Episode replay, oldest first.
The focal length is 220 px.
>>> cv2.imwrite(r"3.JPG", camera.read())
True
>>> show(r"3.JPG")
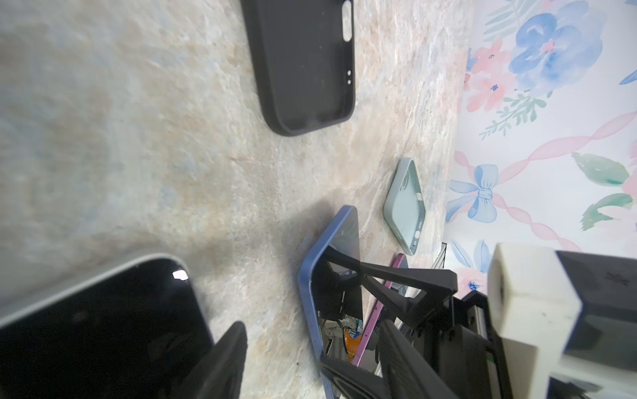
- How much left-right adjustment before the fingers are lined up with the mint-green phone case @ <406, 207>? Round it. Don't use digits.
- right by thirteen centimetres
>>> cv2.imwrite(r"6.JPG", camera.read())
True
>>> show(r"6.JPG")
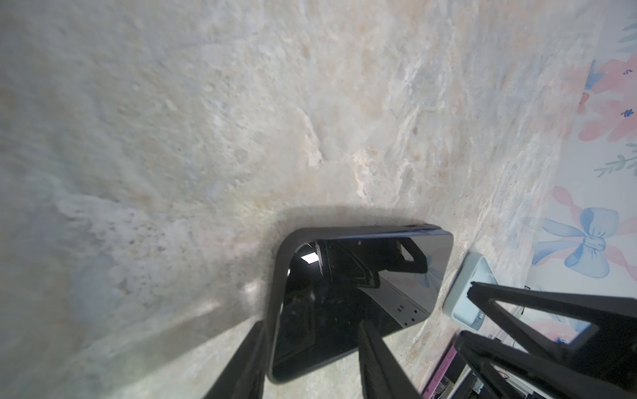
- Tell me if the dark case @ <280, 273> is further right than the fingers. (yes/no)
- no
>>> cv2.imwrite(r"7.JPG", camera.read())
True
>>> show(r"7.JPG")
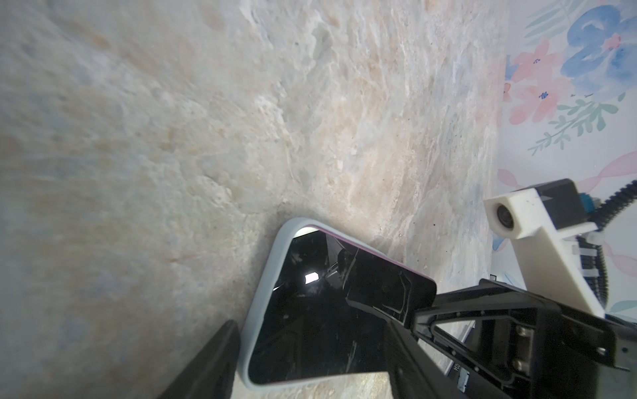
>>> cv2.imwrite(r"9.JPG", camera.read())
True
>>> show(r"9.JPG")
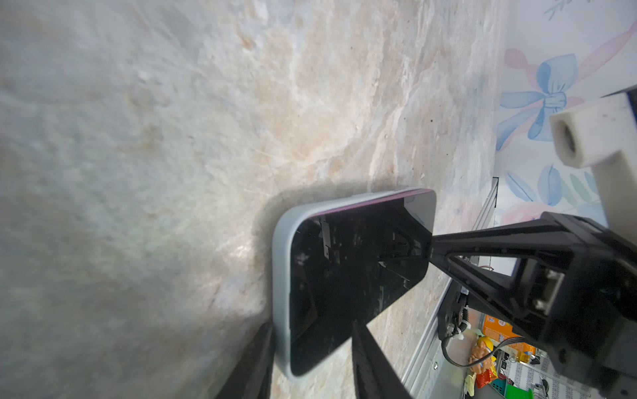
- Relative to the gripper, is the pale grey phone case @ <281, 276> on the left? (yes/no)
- yes
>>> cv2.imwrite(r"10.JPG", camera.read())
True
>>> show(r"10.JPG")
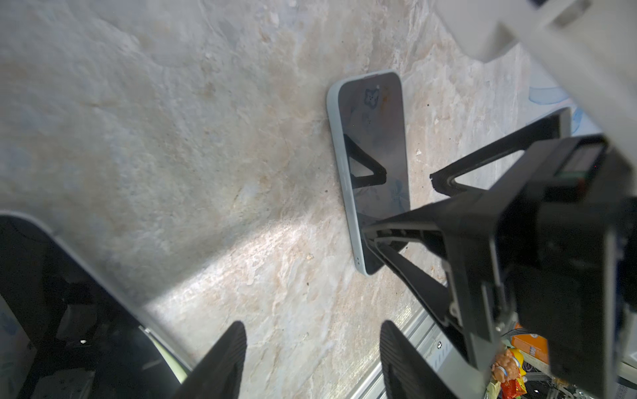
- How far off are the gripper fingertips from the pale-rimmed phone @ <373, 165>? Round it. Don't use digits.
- thirteen centimetres
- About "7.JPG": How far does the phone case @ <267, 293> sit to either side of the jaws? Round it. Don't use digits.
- left by two centimetres
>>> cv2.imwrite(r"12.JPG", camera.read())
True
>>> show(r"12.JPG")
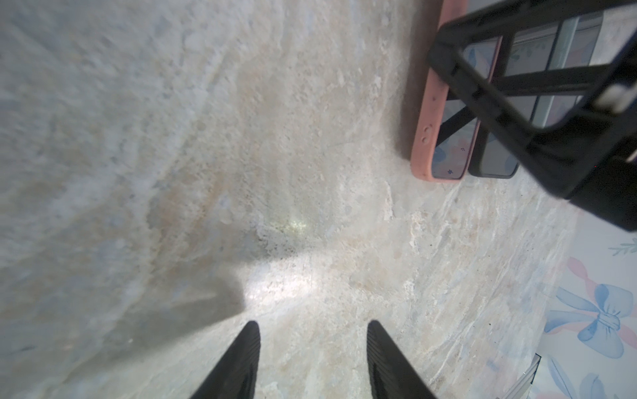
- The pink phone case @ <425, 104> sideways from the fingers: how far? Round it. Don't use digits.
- right by six centimetres
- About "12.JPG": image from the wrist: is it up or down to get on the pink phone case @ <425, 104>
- up
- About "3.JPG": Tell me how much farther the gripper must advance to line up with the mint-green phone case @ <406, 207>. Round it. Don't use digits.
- twenty-one centimetres
